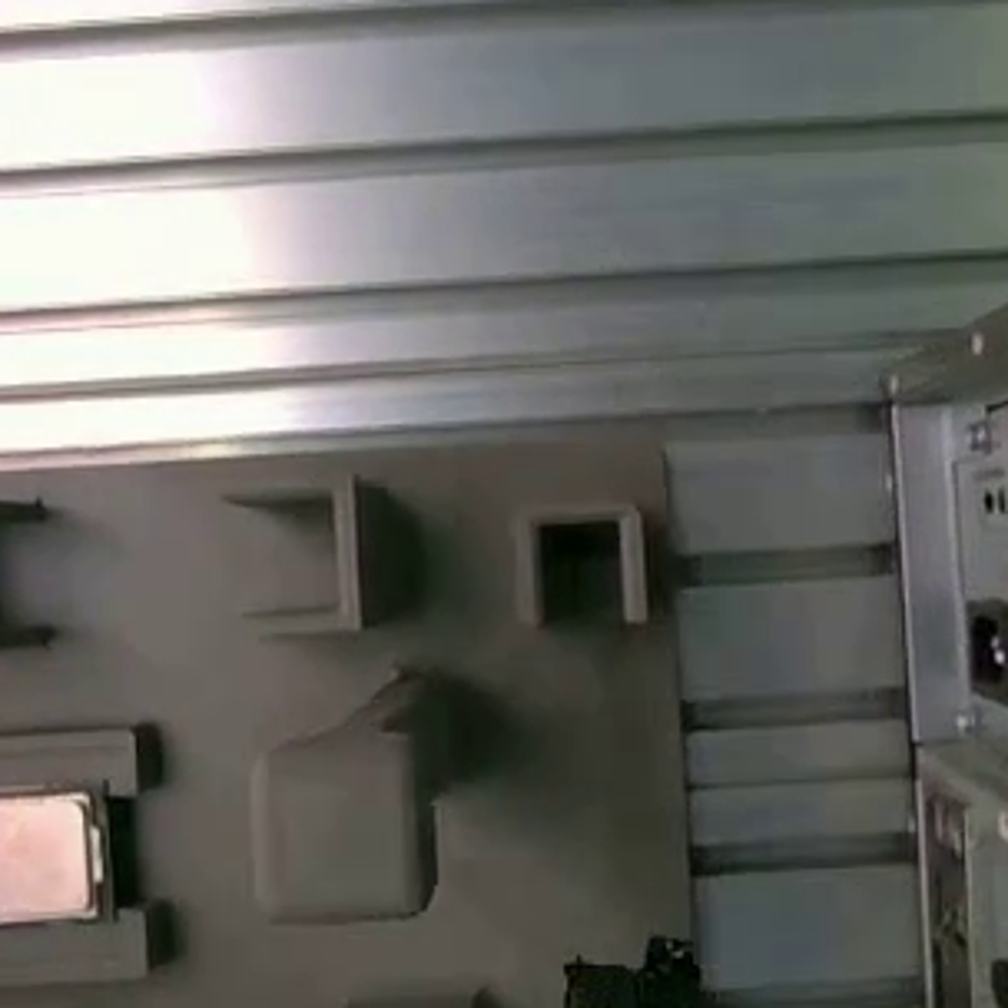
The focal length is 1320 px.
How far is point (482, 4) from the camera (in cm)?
37.2
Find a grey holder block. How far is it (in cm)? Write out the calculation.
Location: (343, 800)
Opposite edges: (346, 721), (346, 920)
Size in the image = 920 − 721 = 199 px
Physical size ≈ 3.3 cm
Depth = focal length × physical size / size in the image = 1320 × 3.3 / 199 = 21.9 cm
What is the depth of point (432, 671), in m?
0.36
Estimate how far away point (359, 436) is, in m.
0.37
